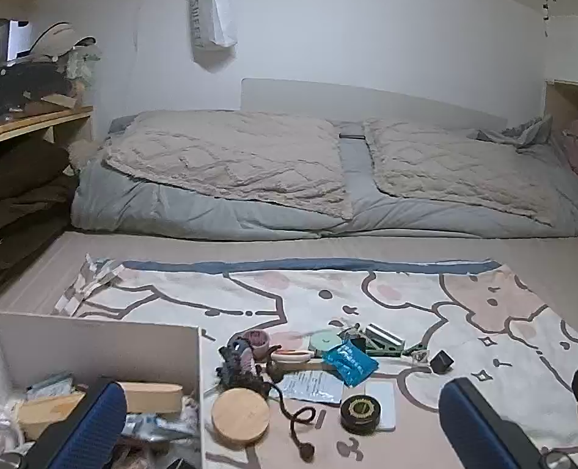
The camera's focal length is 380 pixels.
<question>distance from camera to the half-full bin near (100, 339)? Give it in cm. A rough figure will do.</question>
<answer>37 cm or so.</answer>
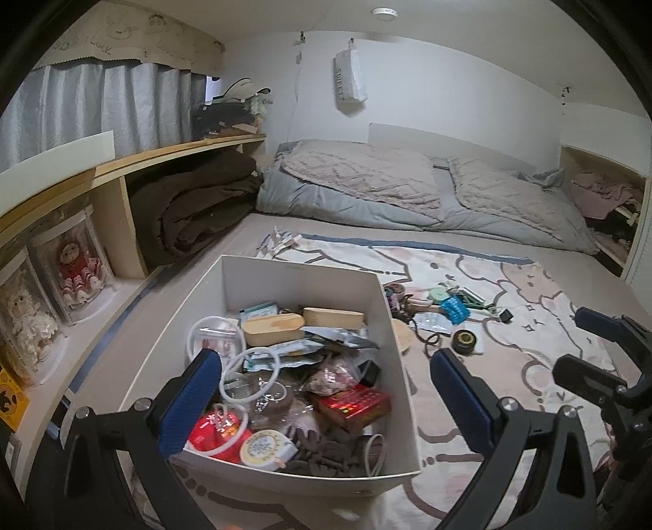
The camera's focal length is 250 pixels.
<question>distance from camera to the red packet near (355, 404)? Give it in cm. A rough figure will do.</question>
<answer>23 cm or so.</answer>
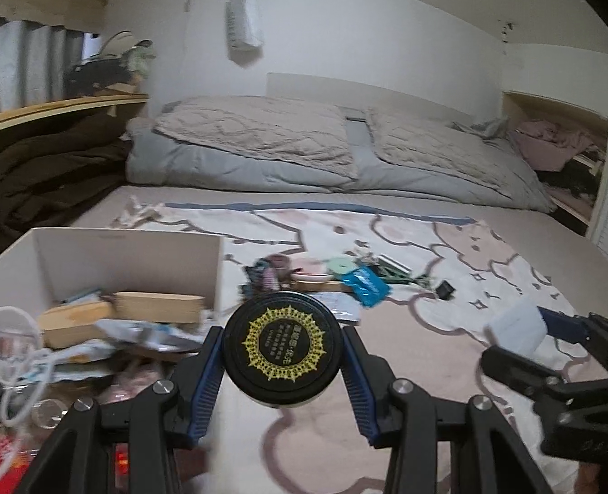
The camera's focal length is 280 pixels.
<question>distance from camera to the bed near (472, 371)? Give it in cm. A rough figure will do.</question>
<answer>27 cm or so.</answer>
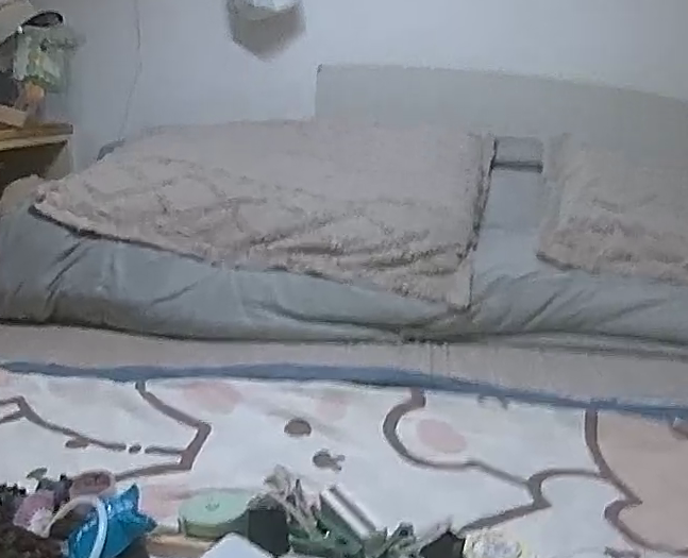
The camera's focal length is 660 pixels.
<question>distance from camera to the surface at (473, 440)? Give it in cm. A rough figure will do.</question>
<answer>54 cm or so.</answer>
